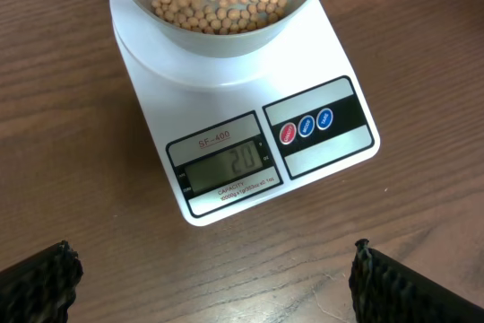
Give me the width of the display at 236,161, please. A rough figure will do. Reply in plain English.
That'd be about 2 centimeters.

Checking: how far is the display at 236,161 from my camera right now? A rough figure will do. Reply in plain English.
It's about 20 centimeters away.

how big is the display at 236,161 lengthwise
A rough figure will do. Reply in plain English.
5 centimeters, roughly.

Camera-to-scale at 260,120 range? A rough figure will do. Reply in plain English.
It's about 20 centimeters away.

